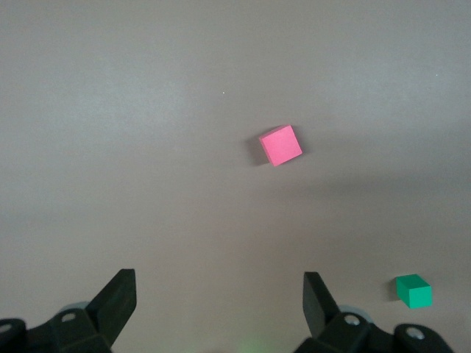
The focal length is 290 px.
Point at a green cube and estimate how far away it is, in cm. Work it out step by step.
Location: (414, 290)
Endpoints: (412, 274), (415, 308)
Size in the image = sqrt((415 - 412)^2 + (308 - 274)^2) = 34 px
True size: about 7.2 cm
Distance = focal length * true size / size in the image = 290 * 7.2 / 34 = 61.4 cm
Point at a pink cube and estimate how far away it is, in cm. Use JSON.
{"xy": [280, 145], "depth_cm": 53.5}
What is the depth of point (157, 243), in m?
0.631
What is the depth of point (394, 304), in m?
0.676
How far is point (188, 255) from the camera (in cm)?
63.8
